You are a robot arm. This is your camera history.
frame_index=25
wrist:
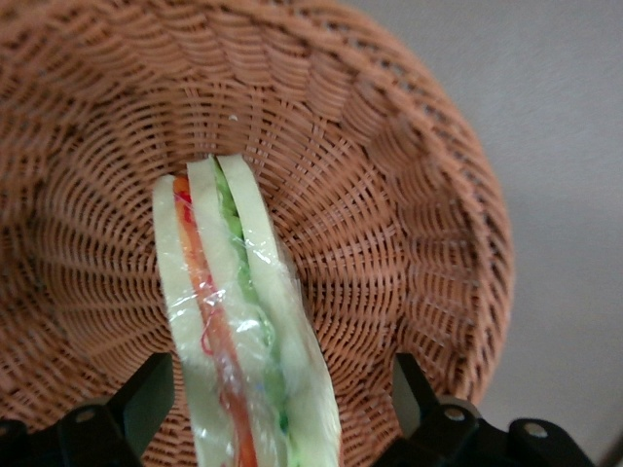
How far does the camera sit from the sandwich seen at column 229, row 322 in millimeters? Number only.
143
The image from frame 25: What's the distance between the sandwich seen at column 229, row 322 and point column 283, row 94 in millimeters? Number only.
113
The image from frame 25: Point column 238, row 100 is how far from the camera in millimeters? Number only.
190
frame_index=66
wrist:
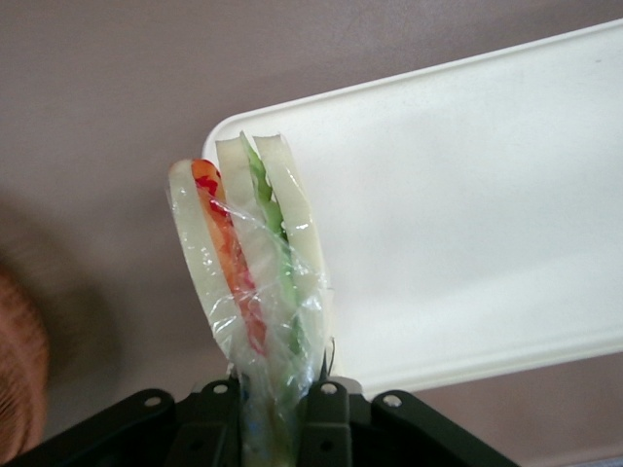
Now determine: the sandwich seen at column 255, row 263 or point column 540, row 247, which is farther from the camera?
point column 540, row 247
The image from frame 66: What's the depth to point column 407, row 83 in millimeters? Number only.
265
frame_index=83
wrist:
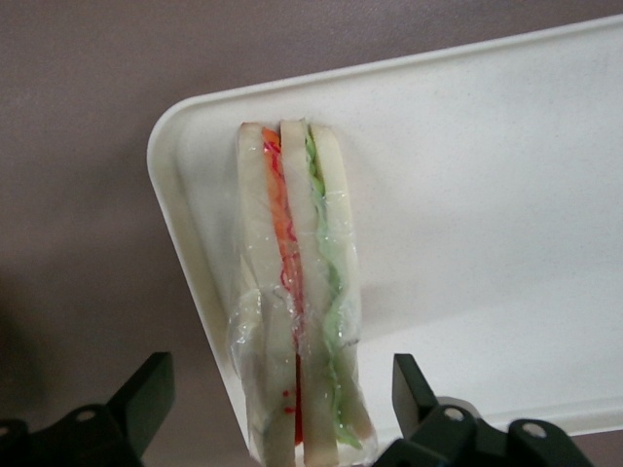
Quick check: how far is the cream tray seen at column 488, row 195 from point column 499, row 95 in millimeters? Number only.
54
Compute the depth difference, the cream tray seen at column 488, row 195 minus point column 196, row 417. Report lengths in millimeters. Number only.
-65
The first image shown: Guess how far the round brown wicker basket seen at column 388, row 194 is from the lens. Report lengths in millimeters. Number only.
199
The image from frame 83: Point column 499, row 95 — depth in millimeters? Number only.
191
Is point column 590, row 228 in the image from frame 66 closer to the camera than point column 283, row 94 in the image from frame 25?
nope
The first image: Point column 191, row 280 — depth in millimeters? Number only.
151
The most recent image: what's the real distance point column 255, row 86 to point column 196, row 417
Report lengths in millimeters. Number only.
234
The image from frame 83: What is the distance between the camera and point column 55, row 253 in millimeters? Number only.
224
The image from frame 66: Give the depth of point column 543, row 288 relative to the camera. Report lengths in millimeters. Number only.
324
